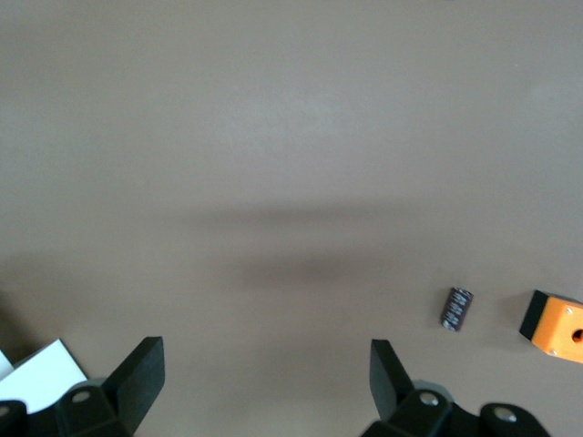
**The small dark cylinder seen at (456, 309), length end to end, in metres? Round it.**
0.07

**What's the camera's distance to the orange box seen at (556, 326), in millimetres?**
498

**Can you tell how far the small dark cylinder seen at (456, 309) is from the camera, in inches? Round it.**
21

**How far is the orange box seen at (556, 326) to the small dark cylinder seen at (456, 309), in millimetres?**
132

